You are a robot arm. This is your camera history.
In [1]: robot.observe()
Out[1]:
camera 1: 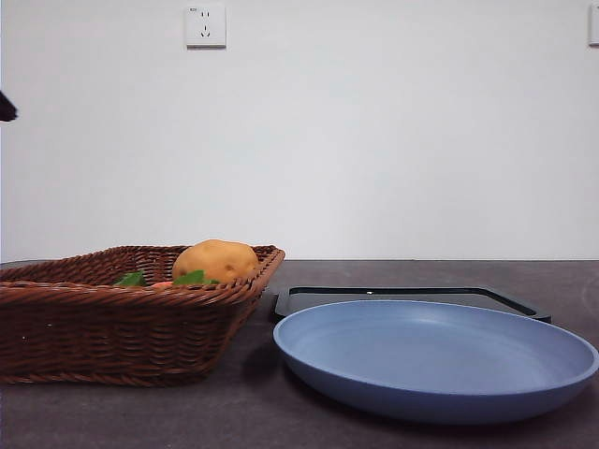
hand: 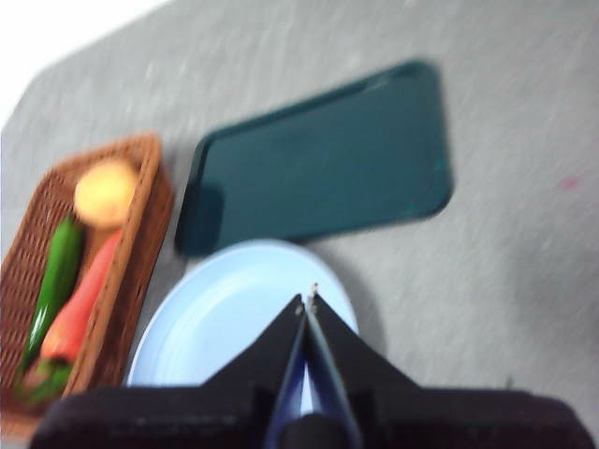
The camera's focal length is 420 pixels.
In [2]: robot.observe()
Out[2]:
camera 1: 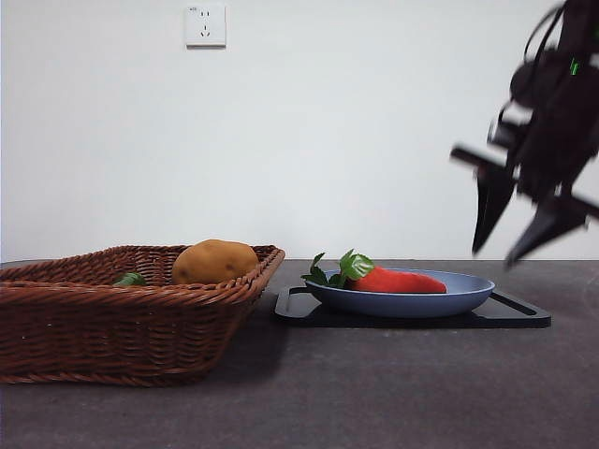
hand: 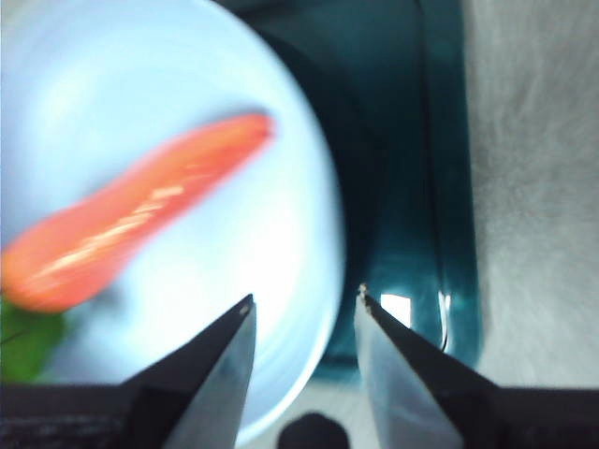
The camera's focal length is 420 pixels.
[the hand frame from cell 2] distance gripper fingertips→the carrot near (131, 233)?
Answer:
Around 0.101 m
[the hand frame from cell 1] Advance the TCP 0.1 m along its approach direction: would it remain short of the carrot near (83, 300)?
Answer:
Yep
